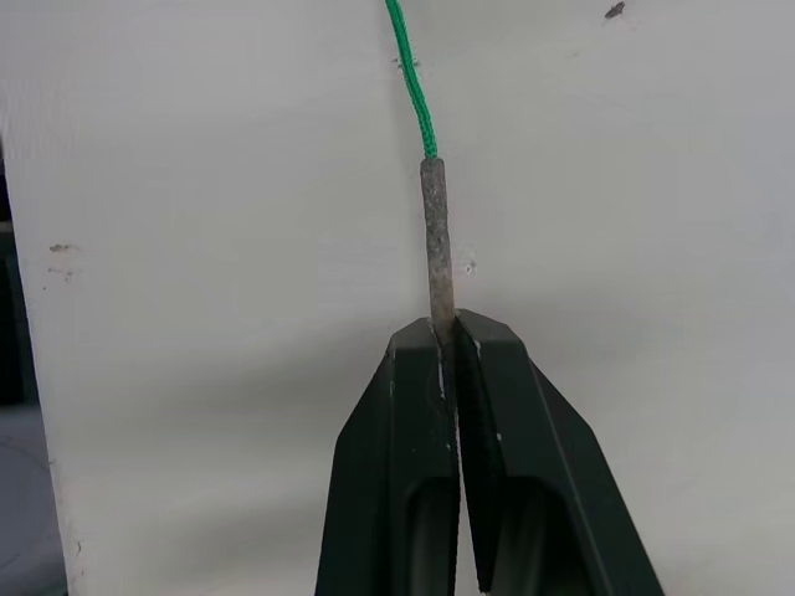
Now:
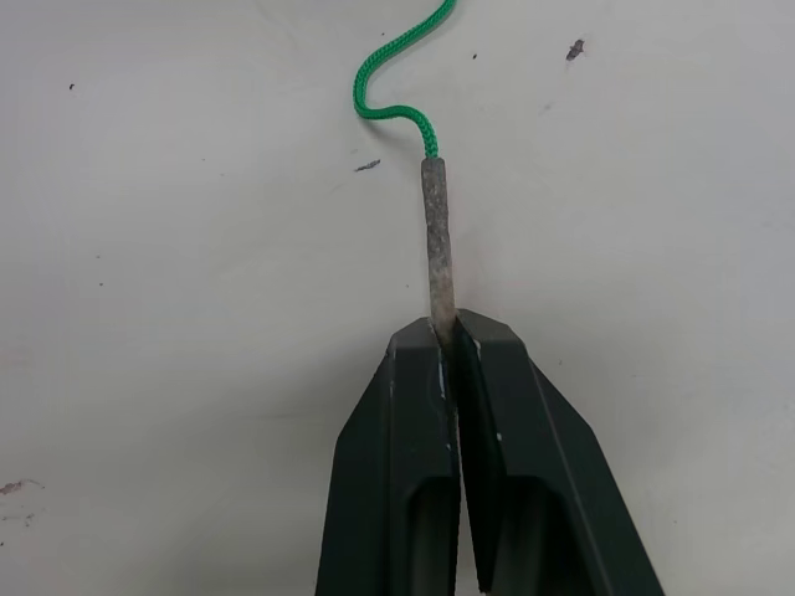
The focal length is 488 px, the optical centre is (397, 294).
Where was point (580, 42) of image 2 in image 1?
[621, 5]
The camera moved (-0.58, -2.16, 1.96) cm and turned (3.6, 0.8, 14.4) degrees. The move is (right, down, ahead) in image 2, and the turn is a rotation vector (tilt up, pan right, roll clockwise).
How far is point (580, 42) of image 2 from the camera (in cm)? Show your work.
Match in image 1: (621, 5)
Lens distortion: small
Corrected for the turn = (621, 5) rotated by (-3.6, -0.8, -14.4) degrees = (533, 3)
Shift in x = 533 - 580 = -47 px
Pixels from centre = 533 - 397 = 136 px
Depth = (focal length · move right - pixels from centre · move ahead) / shift = (488 · (-0.58) - 136 · 1.96) / (-47) = (-283.04 - 266.56) / (-47) = -549.6 / (-47) = 11.7 cm
